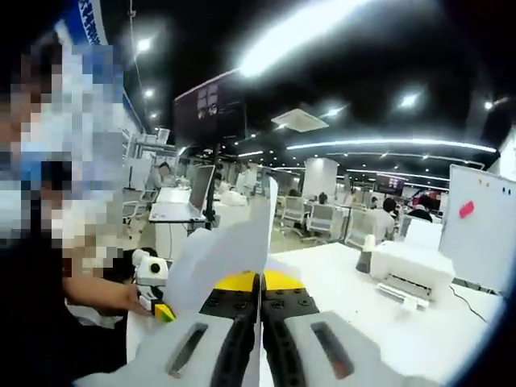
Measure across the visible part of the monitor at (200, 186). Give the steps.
Actual span ≈ 22.4 cm
Endpoints: (194, 207), (206, 166)
Span in pixels = √((206 − 194)² + (207 − 166)²) = 43 px
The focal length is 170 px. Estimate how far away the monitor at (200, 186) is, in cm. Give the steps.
Distance from the camera = focal length × actual span / span in pixels = 170 × 22.4 / 43 = 88.6 cm
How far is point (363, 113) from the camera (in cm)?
256.4
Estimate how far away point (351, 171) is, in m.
5.189
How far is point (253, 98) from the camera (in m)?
2.928
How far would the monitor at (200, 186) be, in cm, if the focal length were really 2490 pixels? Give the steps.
Distance from the camera = focal length × actual span / span in pixels = 2490 × 22.4 / 43 = 1297.1 cm
